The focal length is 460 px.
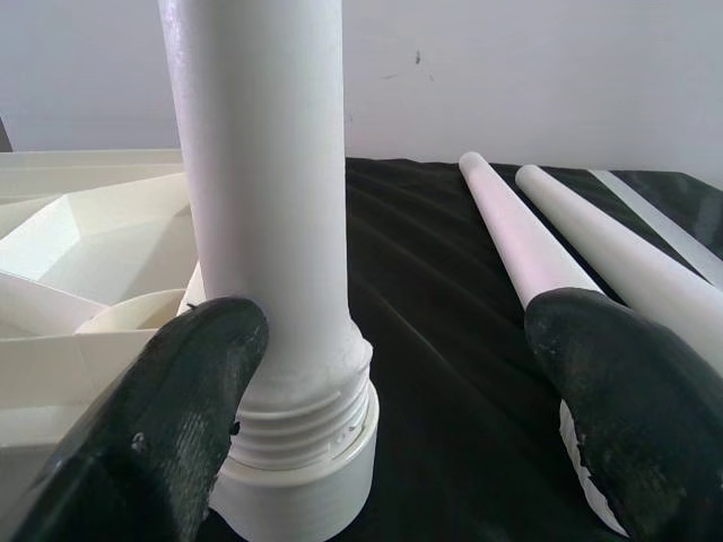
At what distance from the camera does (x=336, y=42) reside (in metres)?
0.098

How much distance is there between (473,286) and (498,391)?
0.105 m

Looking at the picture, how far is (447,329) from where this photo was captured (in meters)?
0.257

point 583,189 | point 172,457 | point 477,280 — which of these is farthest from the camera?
point 583,189

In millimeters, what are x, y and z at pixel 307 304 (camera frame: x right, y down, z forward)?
(-13, 10, 111)

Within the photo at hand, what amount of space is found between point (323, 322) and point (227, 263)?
29 millimetres

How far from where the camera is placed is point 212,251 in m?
0.103

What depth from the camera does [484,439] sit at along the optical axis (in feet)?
0.605

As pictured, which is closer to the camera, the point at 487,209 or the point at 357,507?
the point at 357,507

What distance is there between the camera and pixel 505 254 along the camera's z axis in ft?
0.986

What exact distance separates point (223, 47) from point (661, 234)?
48.0 centimetres

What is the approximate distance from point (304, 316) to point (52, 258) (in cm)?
29.9

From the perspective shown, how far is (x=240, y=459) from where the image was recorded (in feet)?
0.387

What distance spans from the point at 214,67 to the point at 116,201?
322 millimetres

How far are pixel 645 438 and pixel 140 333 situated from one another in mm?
169

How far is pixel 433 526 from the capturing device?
15.0 cm

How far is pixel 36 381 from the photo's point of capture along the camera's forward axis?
18.5cm

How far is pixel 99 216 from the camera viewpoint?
1.187 feet

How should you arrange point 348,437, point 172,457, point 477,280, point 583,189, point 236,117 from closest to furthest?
point 172,457
point 236,117
point 348,437
point 477,280
point 583,189

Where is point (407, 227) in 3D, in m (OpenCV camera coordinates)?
(0.038, -0.031, 0.389)

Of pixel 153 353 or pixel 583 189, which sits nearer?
pixel 153 353

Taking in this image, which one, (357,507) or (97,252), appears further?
(97,252)

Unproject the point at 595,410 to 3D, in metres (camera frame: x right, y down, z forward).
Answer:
(0.038, 0.024, 0.075)
